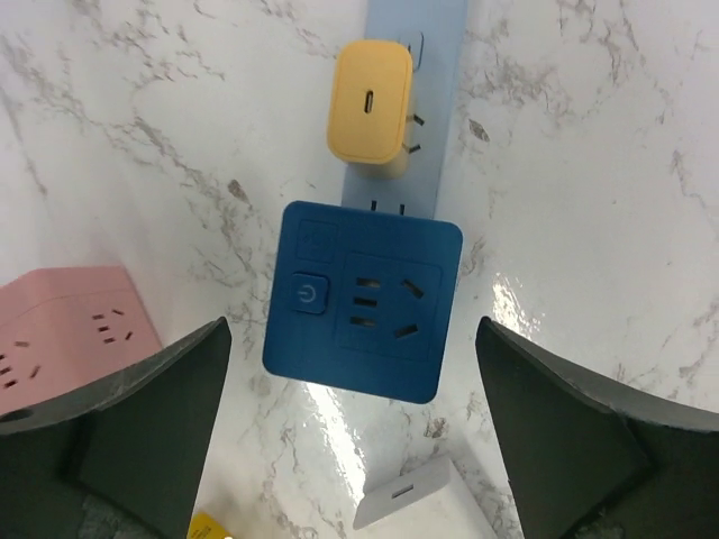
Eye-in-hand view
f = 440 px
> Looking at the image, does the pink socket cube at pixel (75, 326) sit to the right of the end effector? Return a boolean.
false
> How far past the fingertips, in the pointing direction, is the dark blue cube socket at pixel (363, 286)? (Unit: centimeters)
around 0.6 centimeters
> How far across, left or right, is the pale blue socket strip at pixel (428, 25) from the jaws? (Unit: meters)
right 0.038 meters
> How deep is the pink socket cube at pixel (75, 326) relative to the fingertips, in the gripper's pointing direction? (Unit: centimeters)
around 2.9 centimeters
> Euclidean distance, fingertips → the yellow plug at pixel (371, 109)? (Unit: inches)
around 3.1 inches
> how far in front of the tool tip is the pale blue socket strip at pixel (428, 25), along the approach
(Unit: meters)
around 0.151 meters
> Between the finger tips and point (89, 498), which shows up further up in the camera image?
the finger tips
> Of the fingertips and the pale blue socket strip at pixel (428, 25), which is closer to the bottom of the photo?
the fingertips
